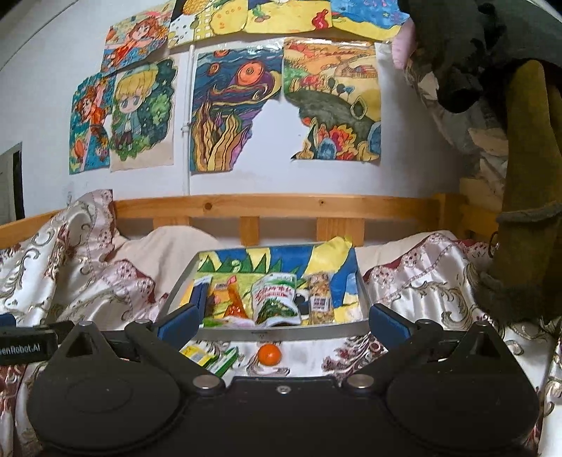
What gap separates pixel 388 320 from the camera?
10.4 cm

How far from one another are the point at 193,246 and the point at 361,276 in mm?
400

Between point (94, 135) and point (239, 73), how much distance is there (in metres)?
0.559

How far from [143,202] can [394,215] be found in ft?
2.224

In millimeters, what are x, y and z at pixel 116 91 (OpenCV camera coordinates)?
(-570, -516, 649)

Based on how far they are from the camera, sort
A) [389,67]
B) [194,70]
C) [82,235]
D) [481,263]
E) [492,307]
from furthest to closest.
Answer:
[194,70] > [389,67] > [82,235] > [481,263] > [492,307]

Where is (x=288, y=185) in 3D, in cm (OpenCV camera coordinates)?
(1.2, -15.1, 68.5)

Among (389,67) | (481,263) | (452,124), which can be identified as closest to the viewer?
(481,263)

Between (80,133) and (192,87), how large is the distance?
49.5 centimetres

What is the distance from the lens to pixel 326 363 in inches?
13.02

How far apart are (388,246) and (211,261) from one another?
0.405 meters

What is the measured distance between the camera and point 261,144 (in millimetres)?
665

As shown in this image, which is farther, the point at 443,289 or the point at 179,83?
the point at 179,83

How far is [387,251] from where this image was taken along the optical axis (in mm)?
531

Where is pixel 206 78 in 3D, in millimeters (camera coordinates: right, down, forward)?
(-224, -473, 626)

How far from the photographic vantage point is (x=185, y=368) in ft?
0.197

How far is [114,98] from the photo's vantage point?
655mm

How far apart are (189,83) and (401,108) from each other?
0.604 metres

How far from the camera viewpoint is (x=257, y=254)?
1.958 feet

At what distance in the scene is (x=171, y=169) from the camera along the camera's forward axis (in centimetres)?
70.1

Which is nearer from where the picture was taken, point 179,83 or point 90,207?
point 90,207

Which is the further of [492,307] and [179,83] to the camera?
[179,83]

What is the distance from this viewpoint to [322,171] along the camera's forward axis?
667 mm
